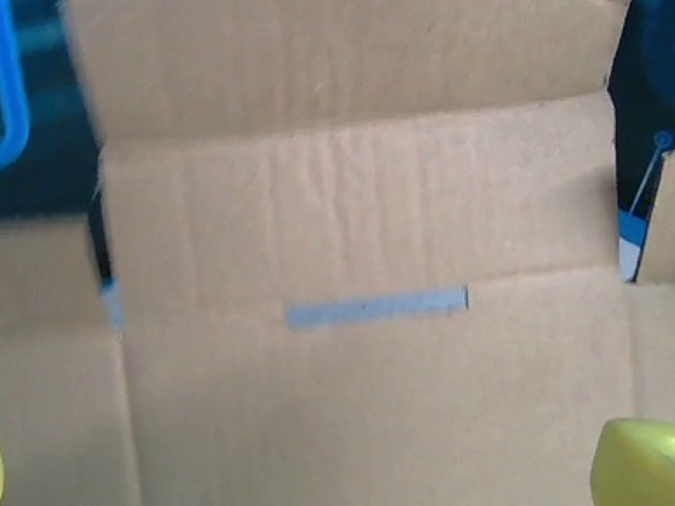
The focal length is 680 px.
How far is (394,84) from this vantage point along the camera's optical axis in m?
0.194

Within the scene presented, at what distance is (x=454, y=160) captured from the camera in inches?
8.17

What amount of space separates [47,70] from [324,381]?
373mm

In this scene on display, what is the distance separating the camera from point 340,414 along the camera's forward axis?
213 millimetres

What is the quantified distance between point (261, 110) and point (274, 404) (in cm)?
8.9

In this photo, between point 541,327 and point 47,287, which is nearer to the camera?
point 47,287

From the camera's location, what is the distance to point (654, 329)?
0.227 meters

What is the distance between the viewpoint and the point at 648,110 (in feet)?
2.394

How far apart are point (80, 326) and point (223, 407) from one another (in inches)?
1.94

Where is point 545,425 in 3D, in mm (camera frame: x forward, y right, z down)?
(225, 66, 54)

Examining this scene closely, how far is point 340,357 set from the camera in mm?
212

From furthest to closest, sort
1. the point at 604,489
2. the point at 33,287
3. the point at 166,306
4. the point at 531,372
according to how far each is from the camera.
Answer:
1. the point at 531,372
2. the point at 166,306
3. the point at 33,287
4. the point at 604,489

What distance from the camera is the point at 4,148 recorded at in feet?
1.558

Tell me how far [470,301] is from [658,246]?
0.060m

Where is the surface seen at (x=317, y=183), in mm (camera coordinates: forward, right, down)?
(202, -6, -21)

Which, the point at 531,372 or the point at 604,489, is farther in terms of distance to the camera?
the point at 531,372

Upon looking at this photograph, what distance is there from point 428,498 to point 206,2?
0.533 feet

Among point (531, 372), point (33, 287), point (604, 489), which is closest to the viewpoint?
point (604, 489)

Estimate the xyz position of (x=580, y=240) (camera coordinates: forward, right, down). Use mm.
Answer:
(219, 76, -4)

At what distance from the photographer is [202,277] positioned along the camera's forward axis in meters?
0.202

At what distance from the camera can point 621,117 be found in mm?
752

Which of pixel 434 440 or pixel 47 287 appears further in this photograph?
pixel 434 440

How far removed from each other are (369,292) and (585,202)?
73mm
